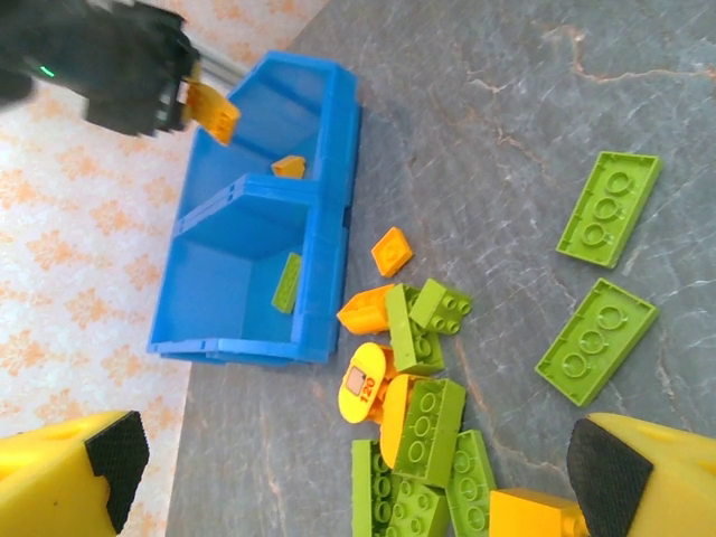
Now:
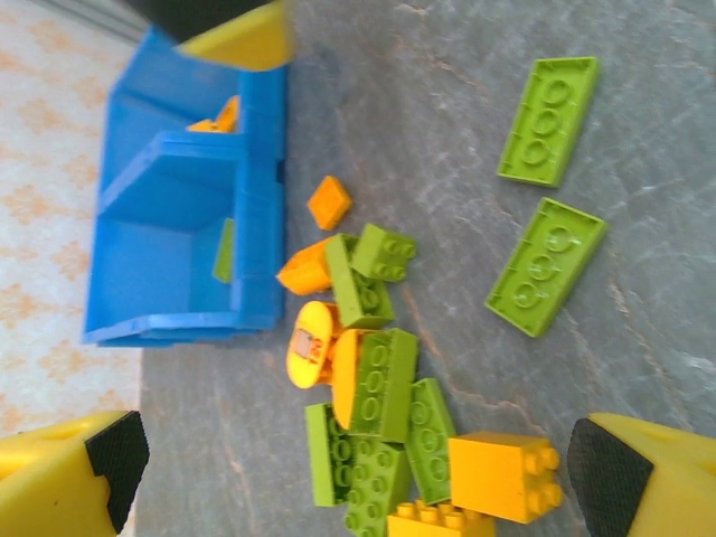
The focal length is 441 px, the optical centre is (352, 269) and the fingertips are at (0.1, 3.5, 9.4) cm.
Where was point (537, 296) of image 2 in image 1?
[585, 367]
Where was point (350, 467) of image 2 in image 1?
[389, 504]
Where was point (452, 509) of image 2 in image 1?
out of view
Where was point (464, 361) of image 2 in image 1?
[509, 419]
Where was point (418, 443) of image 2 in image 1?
[459, 490]
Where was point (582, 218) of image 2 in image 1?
[634, 302]
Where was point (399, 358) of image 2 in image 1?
[448, 407]
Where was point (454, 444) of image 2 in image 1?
[495, 496]
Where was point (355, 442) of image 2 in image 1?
[395, 480]
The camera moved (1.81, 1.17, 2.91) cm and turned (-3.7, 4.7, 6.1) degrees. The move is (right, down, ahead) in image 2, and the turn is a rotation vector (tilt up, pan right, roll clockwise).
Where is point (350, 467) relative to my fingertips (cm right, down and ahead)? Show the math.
Match in image 1: (389, 504)
Lens distortion: small
With the camera's turn undone = (389, 504) rotated by (3.7, -4.7, -6.1) degrees = (375, 464)
Shift in x = 375 - 350 = 25 px
Pixels from centre = 375 - 352 = 23 px
Depth = (focal length * move right - pixels from centre * move ahead) / shift = (441 * 1.81 - 23 * 2.91) / 25 = (798.21 - 66.93) / 25 = 731.28 / 25 = 29.3 cm
Right of the camera = (x - centre x) * depth / focal length = (350 - 352) * 29.3 / 441 = -0.1 cm
Down from the camera = (y - centre y) * depth / focal length = (467 - 269) * 29.3 / 441 = 13.2 cm
Offset = (right, down, depth) - fingertips = (-0.1, 13.2, 29.3) - (0.1, 3.5, 9.4) = (-0.2, 9.7, 19.9) cm
Between the fingers? no
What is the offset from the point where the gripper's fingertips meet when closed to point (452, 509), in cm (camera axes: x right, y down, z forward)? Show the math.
Match in image 1: out of view, so can't triangulate
Depth by eye: about 23.2 cm
Right of the camera = (x - centre x) * depth / focal length = (452 - 352) * 23.2 / 441 = 5.3 cm
Down from the camera = (y - centre y) * depth / focal length = (509 - 269) * 23.2 / 441 = 12.6 cm
Offset = (right, down, depth) - fingertips = (5.3, 12.6, 23.2) - (0.1, 3.5, 9.4) = (5.2, 9.1, 13.8) cm
Between the fingers? no
